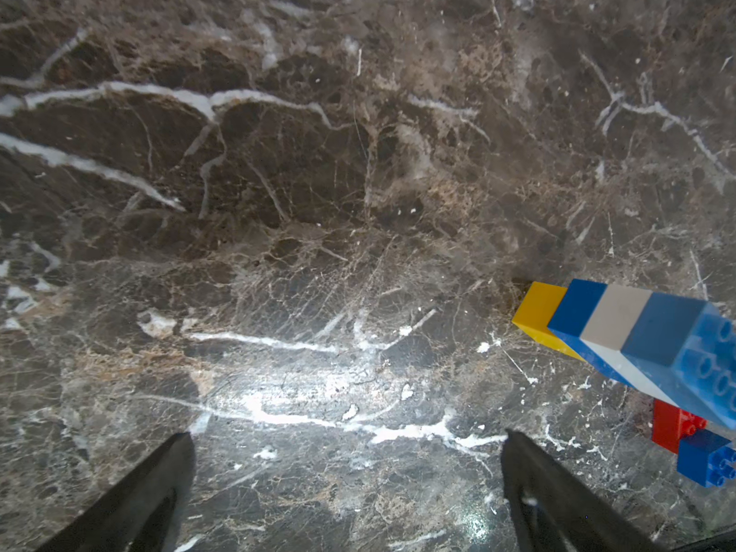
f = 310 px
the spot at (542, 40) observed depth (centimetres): 20
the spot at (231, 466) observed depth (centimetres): 17
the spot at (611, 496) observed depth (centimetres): 30
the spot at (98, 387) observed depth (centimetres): 14
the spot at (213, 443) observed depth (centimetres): 16
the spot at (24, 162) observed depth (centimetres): 12
